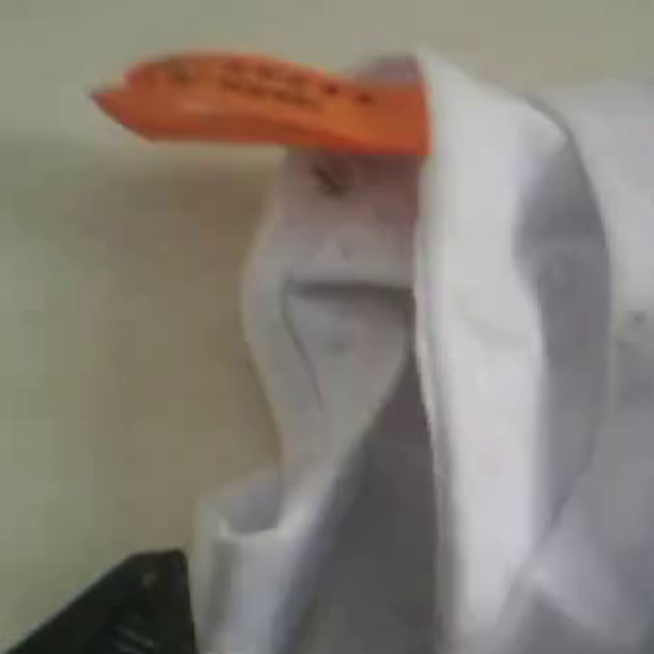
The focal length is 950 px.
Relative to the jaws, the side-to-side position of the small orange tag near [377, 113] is 1.1 centimeters to the left.
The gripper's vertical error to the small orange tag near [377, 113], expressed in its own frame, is 5.7 centimeters up.
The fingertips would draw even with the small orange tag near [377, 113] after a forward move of 3.8 centimeters.
